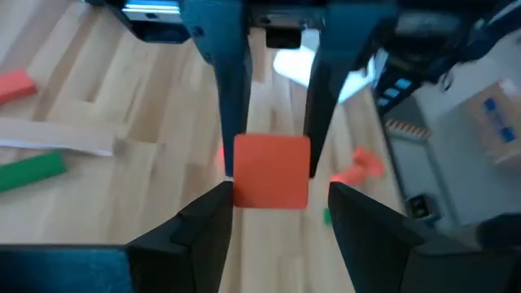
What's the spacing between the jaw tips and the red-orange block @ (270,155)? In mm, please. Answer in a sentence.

Right now, the red-orange block @ (270,155) is 18 mm from the gripper tips.

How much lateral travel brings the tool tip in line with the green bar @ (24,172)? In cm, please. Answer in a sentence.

To line the gripper up with the green bar @ (24,172), it needs to move 26.7 cm left.

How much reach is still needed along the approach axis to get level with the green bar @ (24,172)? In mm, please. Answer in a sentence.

The approach depth from the fingertips to the green bar @ (24,172) is about 159 mm.

